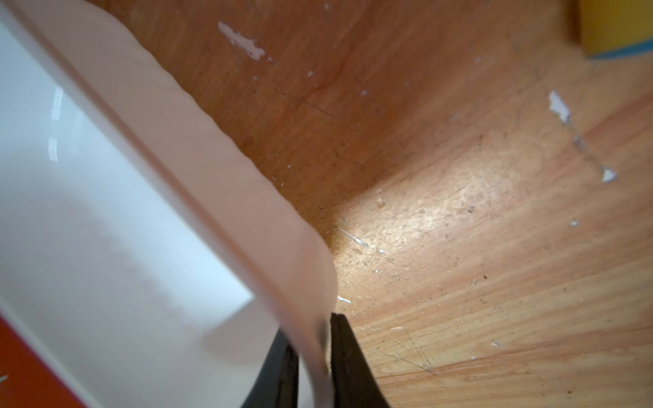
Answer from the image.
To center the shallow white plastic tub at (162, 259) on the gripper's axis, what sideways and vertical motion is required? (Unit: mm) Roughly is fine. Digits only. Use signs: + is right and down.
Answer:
(-125, 32)
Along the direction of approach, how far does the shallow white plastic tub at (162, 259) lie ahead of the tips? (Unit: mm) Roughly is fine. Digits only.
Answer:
77
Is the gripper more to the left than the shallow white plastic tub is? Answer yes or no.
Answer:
No
